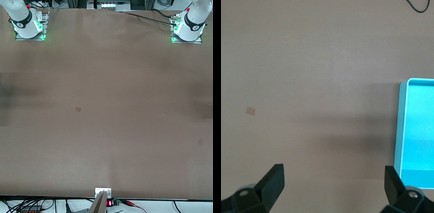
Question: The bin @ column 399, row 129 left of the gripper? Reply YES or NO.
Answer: NO

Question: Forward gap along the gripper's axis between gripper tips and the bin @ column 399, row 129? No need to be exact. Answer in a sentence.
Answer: The bin @ column 399, row 129 lies ahead of the gripper tips, along the gripper axis, by 0.37m.

